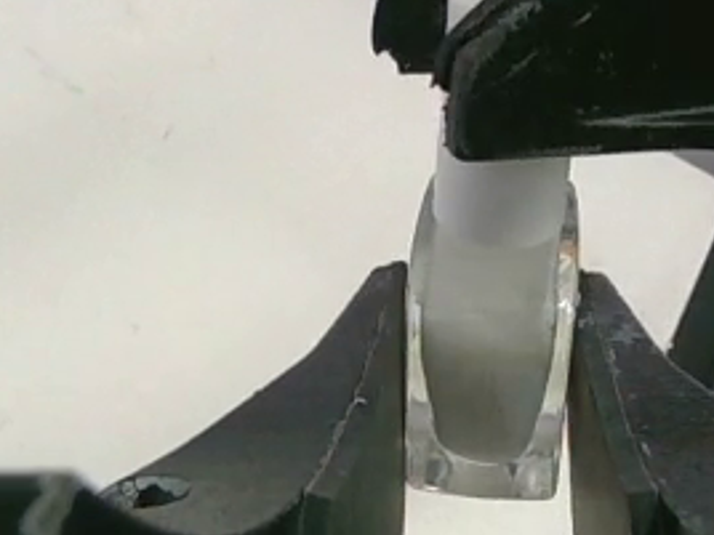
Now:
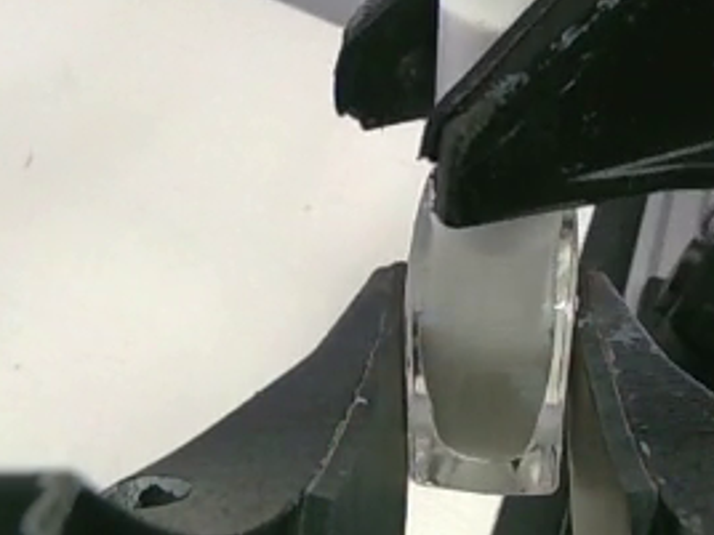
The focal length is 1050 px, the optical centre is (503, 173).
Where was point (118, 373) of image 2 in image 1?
[229, 347]
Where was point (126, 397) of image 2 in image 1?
[234, 372]
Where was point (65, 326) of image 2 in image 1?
[184, 294]
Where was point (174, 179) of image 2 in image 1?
[301, 169]
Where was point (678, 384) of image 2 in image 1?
on the gripper
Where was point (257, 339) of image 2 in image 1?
hidden
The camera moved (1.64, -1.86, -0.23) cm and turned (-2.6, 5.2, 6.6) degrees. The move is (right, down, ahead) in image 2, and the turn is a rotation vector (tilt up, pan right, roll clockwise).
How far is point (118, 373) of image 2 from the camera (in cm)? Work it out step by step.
Match in image 1: (229, 347)
Lens distortion: small
Corrected for the turn = (229, 347) rotated by (2.6, -5.2, -6.6) degrees = (147, 339)
Disparity in y = 339 - 373 = -34 px
Pixels from centre = 339 - 173 = 166 px
Depth = (focal length * move down - pixels from centre * move ahead) / disparity = (1050 * (-1.86) - 166 * (-0.23)) / (-34) = (-1953 - (-38.18)) / (-34) = -1914.82 / (-34) = 56.3 cm
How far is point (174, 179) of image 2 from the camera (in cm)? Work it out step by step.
Match in image 1: (301, 169)
Lens distortion: small
Corrected for the turn = (301, 169) rotated by (2.6, -5.2, -6.6) degrees = (198, 150)
Disparity in y = 150 - 179 = -29 px
Pixels from centre = 150 - 173 = -23 px
Depth = (focal length * move down - pixels from centre * move ahead) / disparity = (1050 * (-1.86) - (-23) * (-0.23)) / (-29) = (-1953 - 5.29) / (-29) = -1958.29 / (-29) = 67.5 cm
